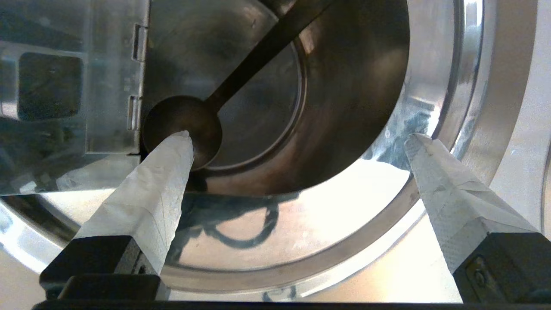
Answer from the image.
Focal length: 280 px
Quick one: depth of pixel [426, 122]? 15.8 centimeters or so.
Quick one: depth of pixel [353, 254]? 15.2 centimeters or so.
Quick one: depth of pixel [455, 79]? 15.5 centimeters or so.
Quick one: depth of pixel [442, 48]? 15.1 centimeters or so.
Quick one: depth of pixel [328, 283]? 14.9 centimeters or so.
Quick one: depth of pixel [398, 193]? 16.0 centimeters or so.
